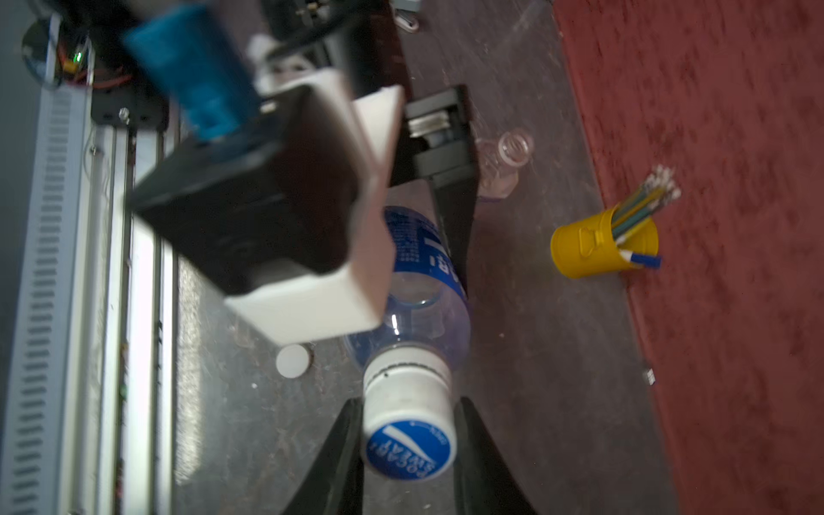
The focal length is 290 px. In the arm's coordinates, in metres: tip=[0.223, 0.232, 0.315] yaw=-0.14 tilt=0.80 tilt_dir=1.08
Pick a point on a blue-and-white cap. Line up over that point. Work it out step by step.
Blue-and-white cap: at (408, 445)
Where the gripper would land: (409, 417)
Gap right in the image ≈ -0.005 m
Gap up in the image ≈ -0.004 m
Image right, in the arm's axes = (cos(yaw), sin(yaw)) = (cos(-0.14), sin(-0.14)) = (0.990, -0.140)
Image up, in the arm's axes = (-sin(yaw), cos(yaw)) = (0.140, 0.990)
Move = gap right × image right + gap up × image up = -0.005 × (0.990, -0.140) + (-0.004) × (0.140, 0.990) = (-0.006, -0.003) m
New position = tip + move = (0.223, 0.232) + (-0.006, -0.003) = (0.217, 0.229) m
Length of the move = √((-0.006)² + (-0.003)²) = 0.007 m
Already lined up (within 0.02 m)? 0.007 < 0.02, so yes
